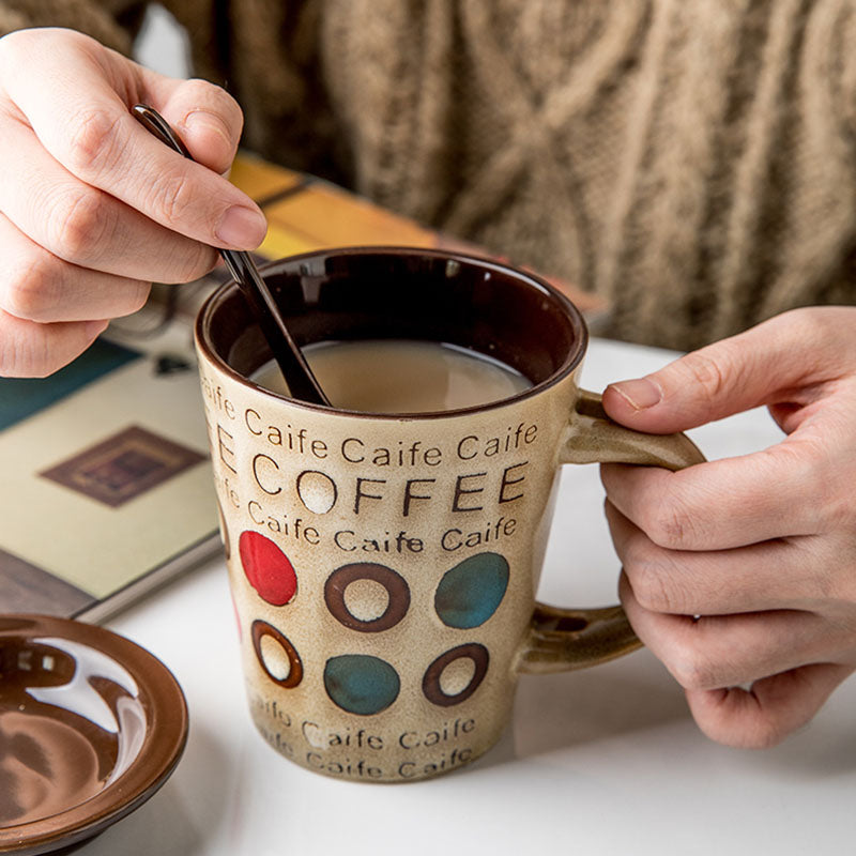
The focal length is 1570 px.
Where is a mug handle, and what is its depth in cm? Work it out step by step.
Location: (601, 623)
Edge pixels: (565, 670), (625, 428)
Span in pixels = √((625 − 565)² + (670 − 428)²) = 249 px
True span ≈ 6.0 cm
Distance from the camera = focal length × true span ÷ span in pixels = 1570 × 6.0 ÷ 249 = 37.8 cm
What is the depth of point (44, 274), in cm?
36.3
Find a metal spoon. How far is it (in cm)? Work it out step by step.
Location: (250, 288)
Edge pixels: (143, 104), (317, 403)
Span in pixels = √((317 − 143)² + (403 − 104)²) = 346 px
True span ≈ 7.9 cm
Distance from the camera = focal length × true span ÷ span in pixels = 1570 × 7.9 ÷ 346 = 35.8 cm
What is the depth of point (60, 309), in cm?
37.0
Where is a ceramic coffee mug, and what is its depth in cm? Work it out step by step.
Location: (401, 514)
Edge pixels: (388, 779), (418, 253)
Span in pixels = √((418 − 388)² + (779 − 253)²) = 527 px
True span ≈ 12.0 cm
Distance from the camera = focal length × true span ÷ span in pixels = 1570 × 12.0 ÷ 527 = 35.7 cm
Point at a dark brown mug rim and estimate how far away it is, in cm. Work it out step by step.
Location: (400, 251)
Edge pixels: (195, 325), (586, 332)
Span in pixels = √((586 − 195)² + (332 − 325)²) = 391 px
True span ≈ 9.0 cm
Distance from the camera = focal length × true span ÷ span in pixels = 1570 × 9.0 ÷ 391 = 36.1 cm
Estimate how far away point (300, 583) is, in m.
0.350
